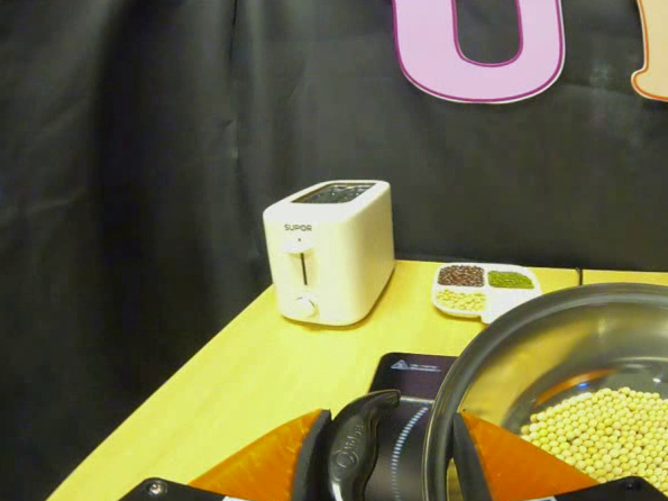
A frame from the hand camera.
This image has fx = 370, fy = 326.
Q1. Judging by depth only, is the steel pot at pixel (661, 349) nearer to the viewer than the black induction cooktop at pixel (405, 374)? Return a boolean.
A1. True

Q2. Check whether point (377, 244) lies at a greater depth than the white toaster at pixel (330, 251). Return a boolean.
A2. True

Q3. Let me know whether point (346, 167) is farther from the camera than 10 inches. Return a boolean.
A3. True

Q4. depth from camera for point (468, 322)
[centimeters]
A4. Depth: 42.3 centimeters.

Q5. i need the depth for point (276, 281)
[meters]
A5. About 0.447 meters.

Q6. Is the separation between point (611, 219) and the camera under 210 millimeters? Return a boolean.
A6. False

